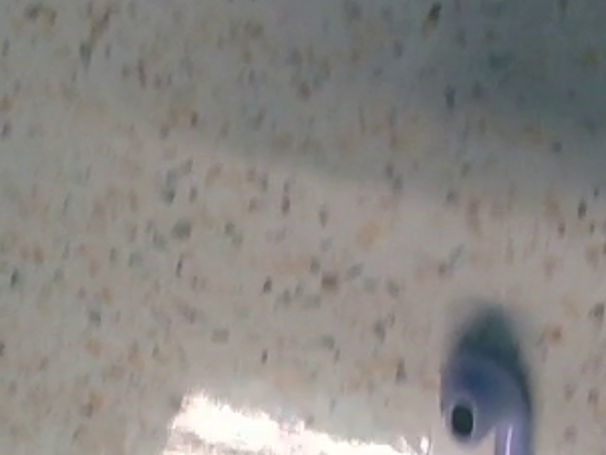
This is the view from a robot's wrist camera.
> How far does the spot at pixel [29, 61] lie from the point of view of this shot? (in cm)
15.0 cm
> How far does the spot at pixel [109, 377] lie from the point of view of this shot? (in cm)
16.1 cm
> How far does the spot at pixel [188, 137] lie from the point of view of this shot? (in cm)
14.5 cm
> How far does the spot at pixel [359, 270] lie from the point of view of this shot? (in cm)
14.2 cm
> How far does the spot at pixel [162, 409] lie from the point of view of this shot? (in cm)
15.9 cm
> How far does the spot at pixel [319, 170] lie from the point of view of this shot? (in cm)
14.0 cm
